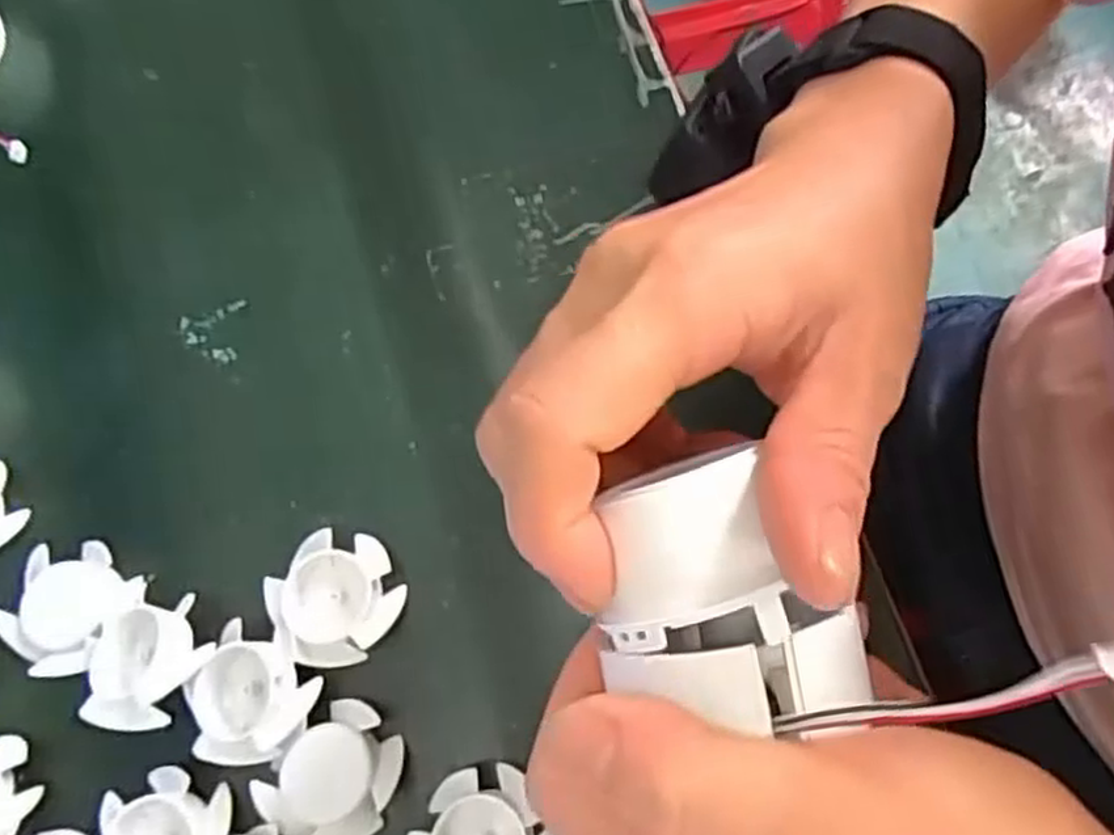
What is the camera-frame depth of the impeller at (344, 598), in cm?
29.1
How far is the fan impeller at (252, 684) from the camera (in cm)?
27.7
